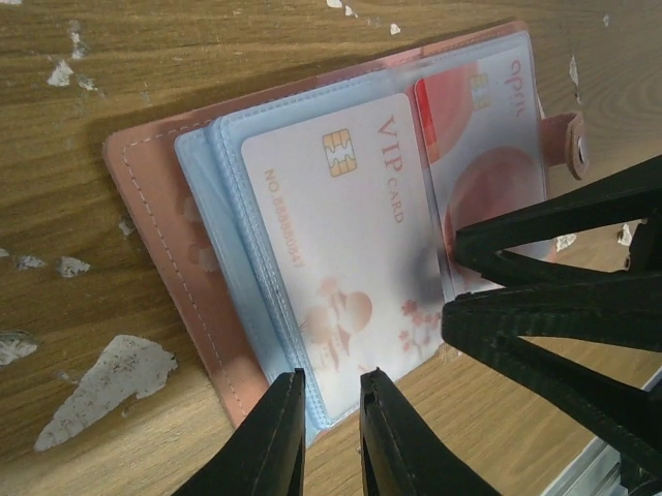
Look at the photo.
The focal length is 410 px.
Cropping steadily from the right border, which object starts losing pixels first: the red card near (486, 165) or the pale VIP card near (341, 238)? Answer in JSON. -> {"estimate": "the red card"}
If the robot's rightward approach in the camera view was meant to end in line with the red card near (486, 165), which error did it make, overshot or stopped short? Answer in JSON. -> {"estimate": "stopped short"}
